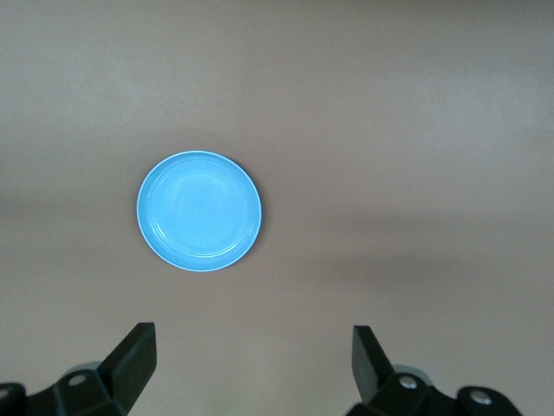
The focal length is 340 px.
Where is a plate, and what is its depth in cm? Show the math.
Pixel: (199, 205)
Opposite edges: (137, 211), (260, 211)
Apparent size = 260 - 137 = 123 px
True size ≈ 19.7 cm
Depth = focal length * true size / apparent size = 340 * 19.7 / 123 = 54.5 cm
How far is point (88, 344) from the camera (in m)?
0.60
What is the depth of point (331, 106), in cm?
53.2
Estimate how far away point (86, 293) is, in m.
0.58
